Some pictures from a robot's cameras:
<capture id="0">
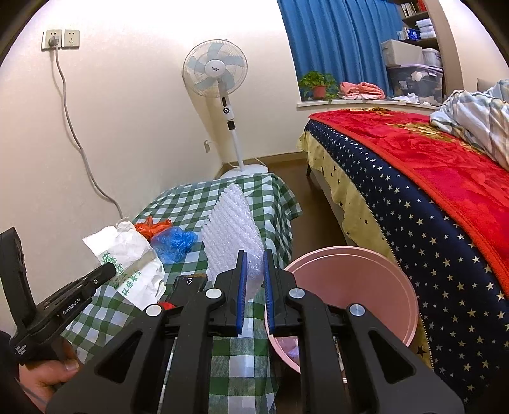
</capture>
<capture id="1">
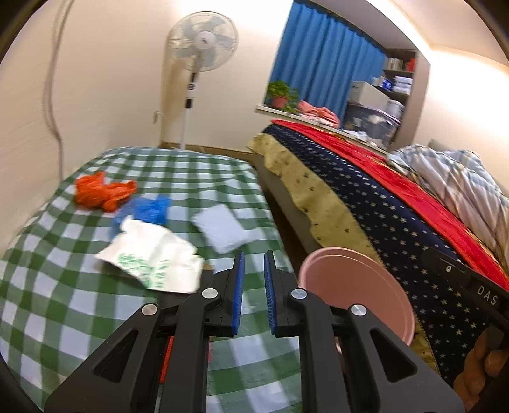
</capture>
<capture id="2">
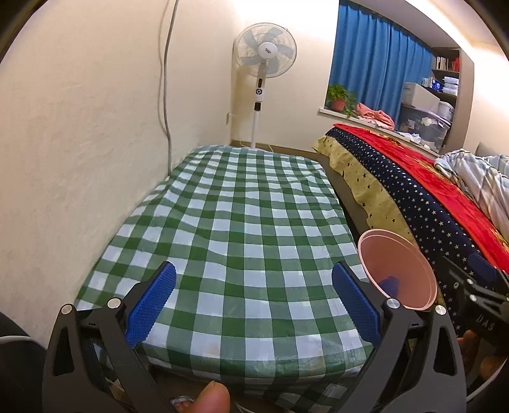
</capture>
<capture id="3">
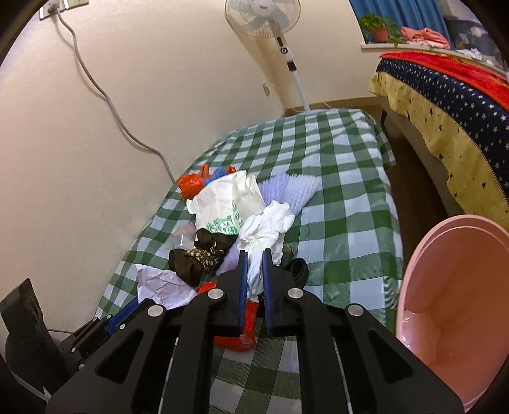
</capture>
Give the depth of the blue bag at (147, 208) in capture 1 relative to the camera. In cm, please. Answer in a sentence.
From the lens, the blue bag at (147, 208) in capture 1 is about 25 centimetres away.
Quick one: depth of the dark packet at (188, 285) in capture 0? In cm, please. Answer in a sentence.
From the lens, the dark packet at (188, 285) in capture 0 is about 32 centimetres away.
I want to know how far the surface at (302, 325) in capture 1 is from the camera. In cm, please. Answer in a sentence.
The distance between the lens and the surface at (302, 325) in capture 1 is 6 centimetres.
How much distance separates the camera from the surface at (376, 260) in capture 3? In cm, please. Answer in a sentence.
The surface at (376, 260) in capture 3 appears at a camera distance of 16 centimetres.
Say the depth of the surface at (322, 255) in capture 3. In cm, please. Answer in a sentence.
The distance between the lens and the surface at (322, 255) in capture 3 is 20 centimetres.
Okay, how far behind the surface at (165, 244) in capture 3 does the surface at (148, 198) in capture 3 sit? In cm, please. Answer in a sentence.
Along the viewing axis, the surface at (148, 198) in capture 3 lies beyond the surface at (165, 244) in capture 3 by 10 centimetres.
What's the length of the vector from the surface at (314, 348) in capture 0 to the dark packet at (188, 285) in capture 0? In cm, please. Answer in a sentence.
Going straight from the surface at (314, 348) in capture 0 to the dark packet at (188, 285) in capture 0 covers 32 centimetres.
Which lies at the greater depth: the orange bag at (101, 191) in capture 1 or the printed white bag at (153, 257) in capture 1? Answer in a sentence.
Comparing how far the orange bag at (101, 191) in capture 1 and the printed white bag at (153, 257) in capture 1 are from the camera, the farther is the orange bag.
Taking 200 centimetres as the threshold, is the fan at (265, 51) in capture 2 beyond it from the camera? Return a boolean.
false
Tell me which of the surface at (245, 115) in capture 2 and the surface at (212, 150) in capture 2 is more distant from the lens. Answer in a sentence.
Between the surface at (245, 115) in capture 2 and the surface at (212, 150) in capture 2, the object deeper in the scene is the surface at (245, 115) in capture 2.
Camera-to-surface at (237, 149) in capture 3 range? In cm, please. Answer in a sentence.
Measured from the camera, the surface at (237, 149) in capture 3 is 51 centimetres away.
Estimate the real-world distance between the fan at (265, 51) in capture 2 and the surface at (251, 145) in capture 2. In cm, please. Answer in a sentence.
Between the fan at (265, 51) in capture 2 and the surface at (251, 145) in capture 2, the distance is 76 centimetres.
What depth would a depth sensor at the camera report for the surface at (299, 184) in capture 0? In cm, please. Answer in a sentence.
Relative to the camera, the surface at (299, 184) in capture 0 sits at a depth of 133 centimetres.
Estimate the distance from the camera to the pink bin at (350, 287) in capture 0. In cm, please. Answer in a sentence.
The camera is separated from the pink bin at (350, 287) in capture 0 by 35 centimetres.
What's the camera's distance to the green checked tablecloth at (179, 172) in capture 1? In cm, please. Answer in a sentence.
Judging by eye, the green checked tablecloth at (179, 172) in capture 1 is 46 centimetres from the camera.
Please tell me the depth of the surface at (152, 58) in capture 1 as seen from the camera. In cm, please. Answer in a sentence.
The distance between the lens and the surface at (152, 58) in capture 1 is 65 centimetres.
